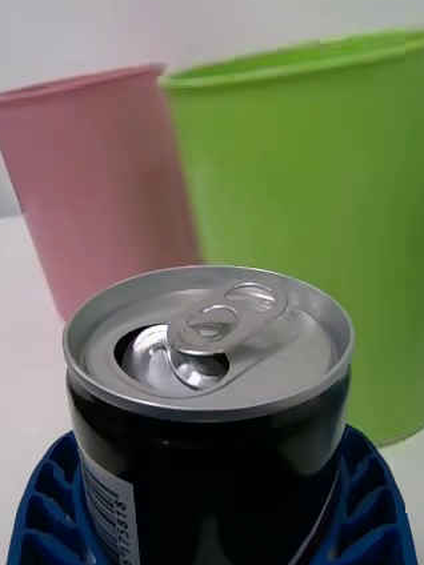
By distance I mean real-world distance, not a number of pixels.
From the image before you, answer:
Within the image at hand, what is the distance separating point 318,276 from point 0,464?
25.7 centimetres

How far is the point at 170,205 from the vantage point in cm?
46.6

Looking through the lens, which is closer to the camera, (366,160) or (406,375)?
(366,160)

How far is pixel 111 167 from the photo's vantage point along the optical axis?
421mm

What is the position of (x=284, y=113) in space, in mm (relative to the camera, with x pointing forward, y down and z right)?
(227, -74, 32)

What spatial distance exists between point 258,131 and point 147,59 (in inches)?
13.20

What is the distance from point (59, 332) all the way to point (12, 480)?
0.195 metres

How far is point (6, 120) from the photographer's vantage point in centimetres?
40.3

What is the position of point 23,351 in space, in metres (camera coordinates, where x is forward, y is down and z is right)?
(0.503, 0.066, -0.181)

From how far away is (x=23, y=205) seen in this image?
45.5cm

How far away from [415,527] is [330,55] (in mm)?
290

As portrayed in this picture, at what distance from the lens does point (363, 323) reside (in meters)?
0.277

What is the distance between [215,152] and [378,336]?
0.130m

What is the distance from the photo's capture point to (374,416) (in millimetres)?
306

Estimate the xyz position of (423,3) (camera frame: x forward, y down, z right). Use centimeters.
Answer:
(33.5, -18.4, 13.9)

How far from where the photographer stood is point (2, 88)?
2.398ft

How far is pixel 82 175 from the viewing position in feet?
1.371

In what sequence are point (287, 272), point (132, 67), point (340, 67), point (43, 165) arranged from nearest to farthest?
point (340, 67), point (287, 272), point (43, 165), point (132, 67)

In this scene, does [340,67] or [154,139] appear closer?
[340,67]

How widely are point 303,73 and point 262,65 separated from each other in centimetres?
15.1

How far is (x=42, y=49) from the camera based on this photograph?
62.9 cm

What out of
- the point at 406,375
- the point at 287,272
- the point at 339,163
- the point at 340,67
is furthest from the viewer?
the point at 406,375

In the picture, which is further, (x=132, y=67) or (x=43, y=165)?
(x=132, y=67)
